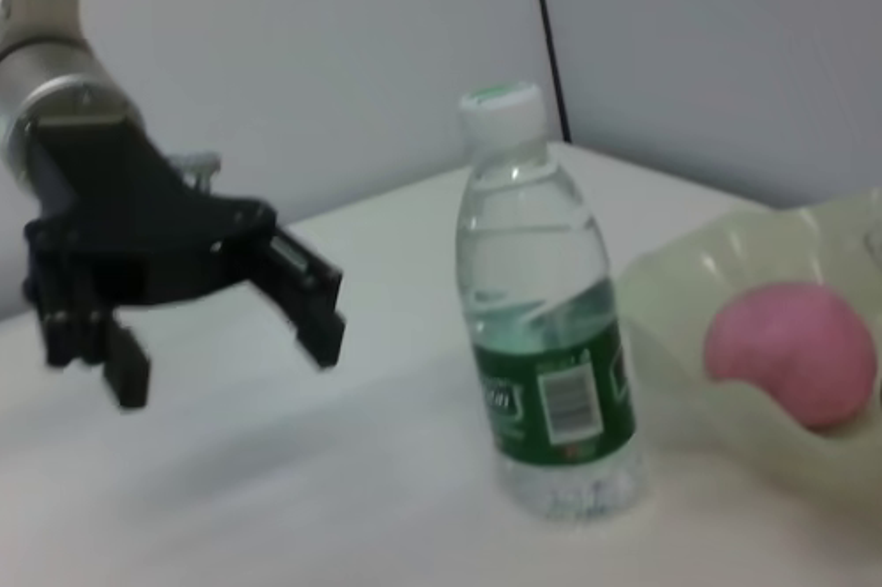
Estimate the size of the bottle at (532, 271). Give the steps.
Real size ≈ 17.7 cm
Opposite edges: (496, 89), (582, 520)
Size in the image = √((582 - 496)² + (520 - 89)²) = 439 px
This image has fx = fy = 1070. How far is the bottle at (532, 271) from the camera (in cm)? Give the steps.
Depth = focal length × real size / size in the image = 1070 × 17.7 / 439 = 43.1 cm
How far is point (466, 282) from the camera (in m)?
0.416
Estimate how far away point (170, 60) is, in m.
0.836
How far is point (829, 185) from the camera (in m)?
0.628
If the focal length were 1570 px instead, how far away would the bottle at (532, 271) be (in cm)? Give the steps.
Depth = focal length × real size / size in the image = 1570 × 17.7 / 439 = 63.3 cm
